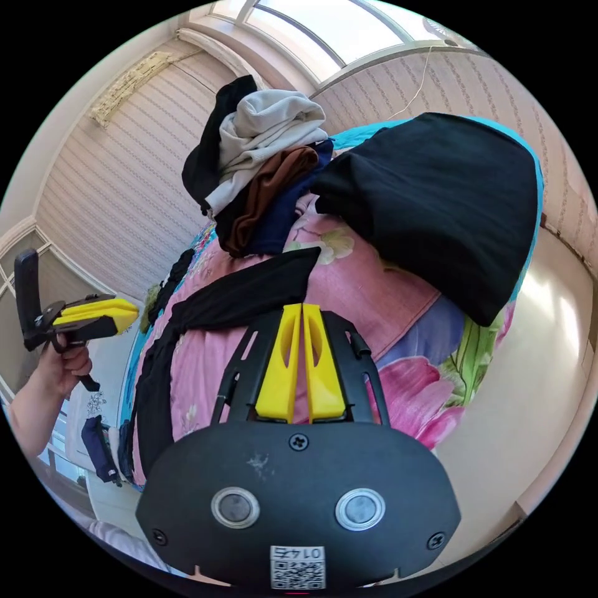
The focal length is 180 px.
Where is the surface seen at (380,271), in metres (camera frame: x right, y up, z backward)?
(0.089, 0.035, -0.171)

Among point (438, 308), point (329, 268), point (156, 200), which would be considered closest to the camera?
point (438, 308)

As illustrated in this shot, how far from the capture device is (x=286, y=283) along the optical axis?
0.746ft

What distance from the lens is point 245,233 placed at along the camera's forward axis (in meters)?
0.330

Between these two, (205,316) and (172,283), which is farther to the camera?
(172,283)

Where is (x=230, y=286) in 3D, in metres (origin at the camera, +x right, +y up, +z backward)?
(-0.125, 0.036, -0.318)

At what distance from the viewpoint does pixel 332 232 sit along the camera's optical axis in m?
0.246

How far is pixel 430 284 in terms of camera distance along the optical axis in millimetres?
139

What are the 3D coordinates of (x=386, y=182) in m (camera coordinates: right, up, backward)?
(0.095, 0.130, -0.144)

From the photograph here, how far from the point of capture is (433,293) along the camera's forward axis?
135mm

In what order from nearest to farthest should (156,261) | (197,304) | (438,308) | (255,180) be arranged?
(438,308)
(255,180)
(197,304)
(156,261)

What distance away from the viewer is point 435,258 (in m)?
0.102

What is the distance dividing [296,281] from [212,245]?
2.225ft

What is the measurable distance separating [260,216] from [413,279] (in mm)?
289

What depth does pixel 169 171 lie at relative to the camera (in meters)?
1.270

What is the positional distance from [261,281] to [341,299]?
126 mm

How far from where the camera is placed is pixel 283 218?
0.307 meters

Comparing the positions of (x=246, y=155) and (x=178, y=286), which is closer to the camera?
(x=246, y=155)

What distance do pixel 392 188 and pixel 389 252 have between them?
0.076 meters

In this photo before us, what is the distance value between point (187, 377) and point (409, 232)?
1.362 ft

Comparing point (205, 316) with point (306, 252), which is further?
point (205, 316)

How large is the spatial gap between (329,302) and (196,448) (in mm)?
174

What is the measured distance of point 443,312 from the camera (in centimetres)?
12.8
